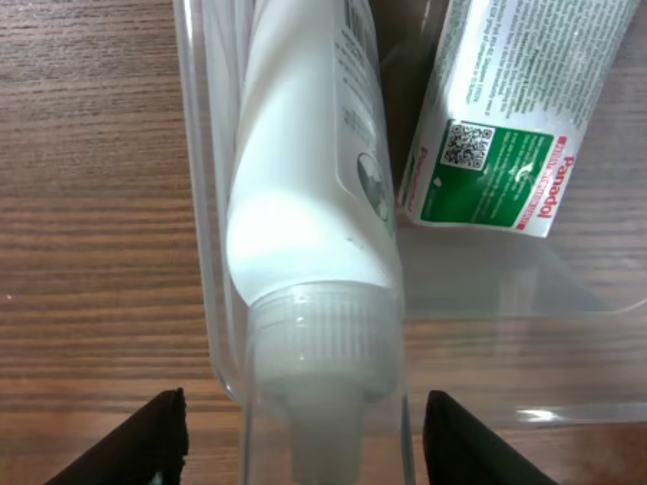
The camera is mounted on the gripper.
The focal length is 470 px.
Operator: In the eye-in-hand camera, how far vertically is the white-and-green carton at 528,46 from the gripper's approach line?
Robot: 66 mm up
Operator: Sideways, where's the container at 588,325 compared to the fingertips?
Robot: 132 mm right
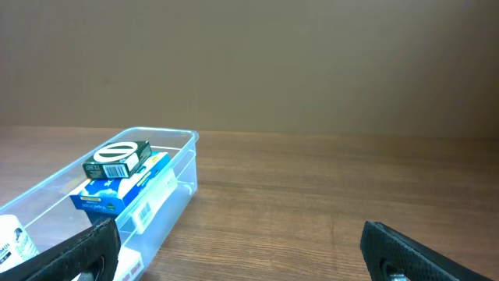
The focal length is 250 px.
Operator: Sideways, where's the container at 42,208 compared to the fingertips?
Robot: 233 mm left
